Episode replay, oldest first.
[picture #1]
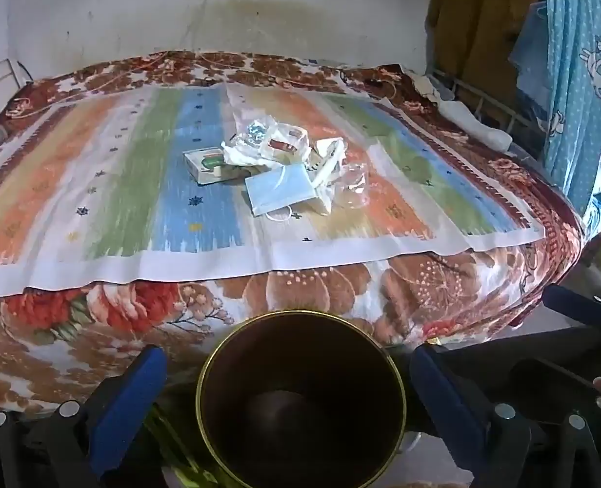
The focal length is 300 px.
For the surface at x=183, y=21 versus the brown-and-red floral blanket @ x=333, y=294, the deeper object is the surface at x=183, y=21.
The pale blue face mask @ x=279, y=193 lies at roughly four hundred twelve millimetres from the camera.
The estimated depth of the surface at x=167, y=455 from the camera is four hundred eight millimetres.
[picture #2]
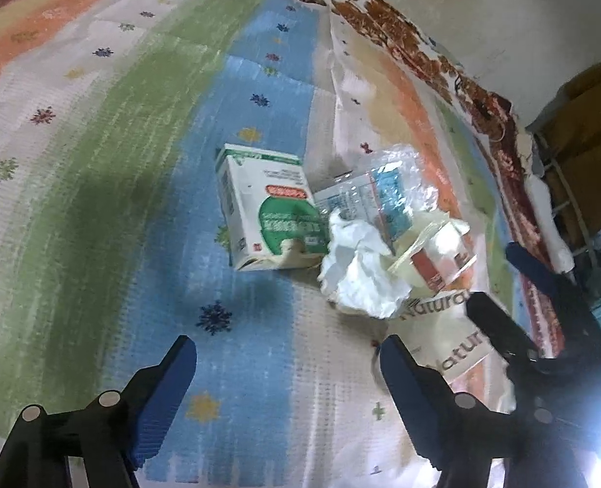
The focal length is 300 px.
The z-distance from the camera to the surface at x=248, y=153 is two hundred twenty-six millimetres.
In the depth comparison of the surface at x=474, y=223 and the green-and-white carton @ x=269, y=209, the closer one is the green-and-white carton @ x=269, y=209.
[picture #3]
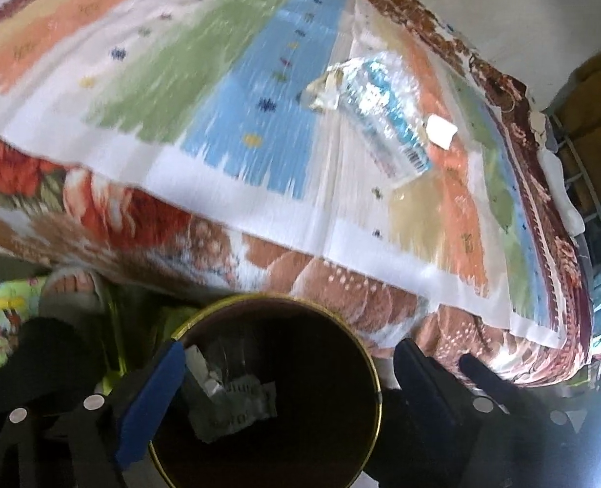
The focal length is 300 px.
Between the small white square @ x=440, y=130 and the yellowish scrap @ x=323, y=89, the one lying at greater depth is the small white square.
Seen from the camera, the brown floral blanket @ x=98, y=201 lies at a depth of two hundred one millimetres.
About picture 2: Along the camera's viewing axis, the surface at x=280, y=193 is two hundred twenty-three millimetres out.
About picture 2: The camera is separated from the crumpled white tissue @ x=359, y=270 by one hundred seventy-seven millimetres.
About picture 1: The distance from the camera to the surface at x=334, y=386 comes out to four hundred sixty-six millimetres.
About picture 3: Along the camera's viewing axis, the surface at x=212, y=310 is two hundred fifty-one millimetres out.
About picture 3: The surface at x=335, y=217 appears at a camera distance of two hundred seventy-six millimetres.
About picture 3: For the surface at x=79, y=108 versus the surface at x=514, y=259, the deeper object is the surface at x=514, y=259.
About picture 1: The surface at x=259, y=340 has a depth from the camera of three hundred eighty-eight millimetres.
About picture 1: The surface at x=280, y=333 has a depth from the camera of four hundred millimetres.
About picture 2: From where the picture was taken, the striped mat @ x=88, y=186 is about one hundred sixty-nine millimetres away.
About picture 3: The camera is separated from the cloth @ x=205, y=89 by two hundred seventy-three millimetres.
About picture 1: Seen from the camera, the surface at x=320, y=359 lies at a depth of four hundred fifty-one millimetres.
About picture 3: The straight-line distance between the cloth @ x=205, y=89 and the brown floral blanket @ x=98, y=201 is one hundred fifty-nine millimetres.
